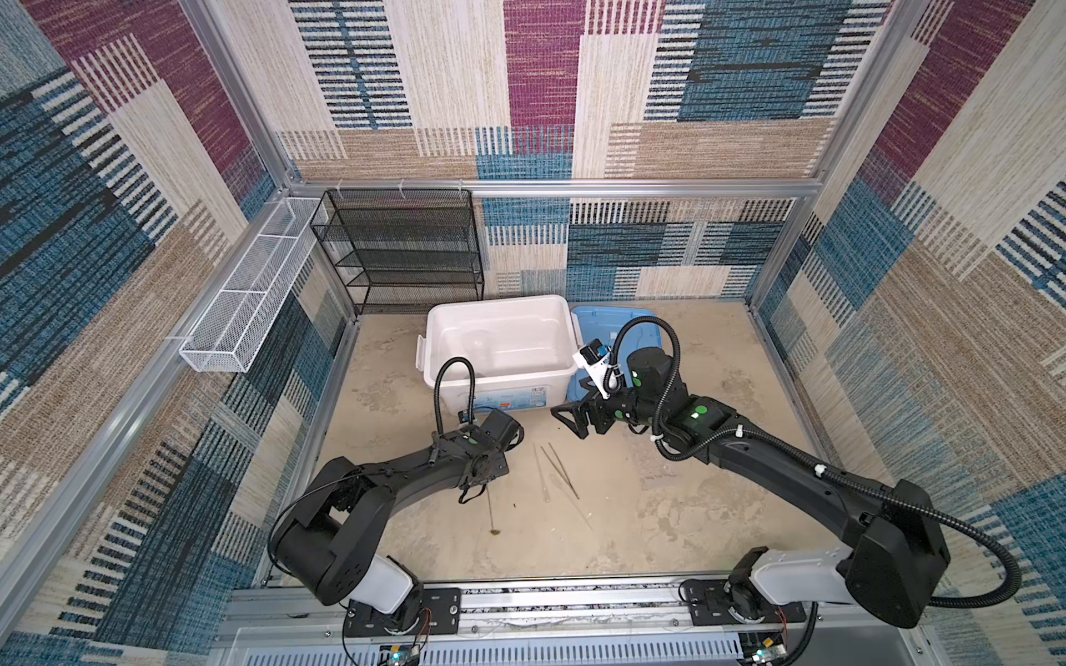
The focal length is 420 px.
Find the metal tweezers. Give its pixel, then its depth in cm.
(566, 478), 90.1 cm
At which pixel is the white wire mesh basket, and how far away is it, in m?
(231, 338), 0.711 m
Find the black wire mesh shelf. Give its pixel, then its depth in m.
(387, 246), 1.109 m
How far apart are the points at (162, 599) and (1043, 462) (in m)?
1.249
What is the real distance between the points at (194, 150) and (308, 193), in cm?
24.9
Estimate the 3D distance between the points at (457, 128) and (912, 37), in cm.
85.1
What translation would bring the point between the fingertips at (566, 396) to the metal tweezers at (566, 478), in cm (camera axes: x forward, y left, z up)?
12.3, -0.9, -19.1
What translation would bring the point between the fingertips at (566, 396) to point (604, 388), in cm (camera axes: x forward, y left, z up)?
-9.8, -5.6, 2.4
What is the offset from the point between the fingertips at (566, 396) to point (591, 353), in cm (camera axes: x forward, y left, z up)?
-10.6, -3.3, 8.2
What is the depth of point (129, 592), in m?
0.574
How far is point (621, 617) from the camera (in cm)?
73.6
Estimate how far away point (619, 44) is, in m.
0.771
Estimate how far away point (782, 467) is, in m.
0.495
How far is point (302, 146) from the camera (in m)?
0.899
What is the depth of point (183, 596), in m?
0.663
